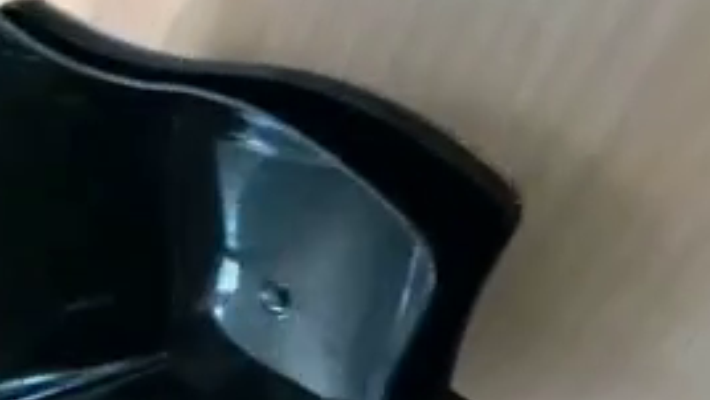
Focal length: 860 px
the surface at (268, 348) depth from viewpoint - 15.1 centimeters
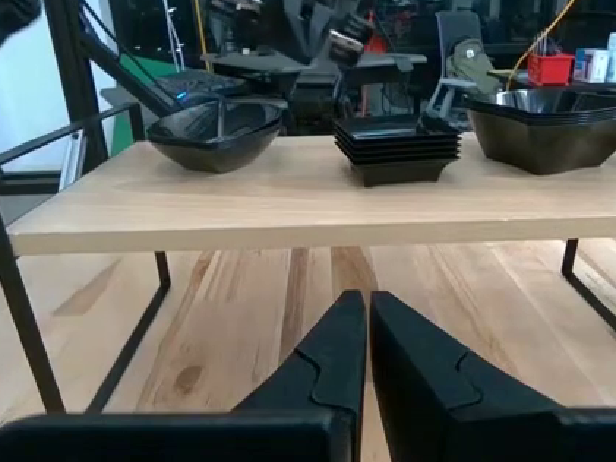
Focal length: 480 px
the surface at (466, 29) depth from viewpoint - 350.6 centimeters
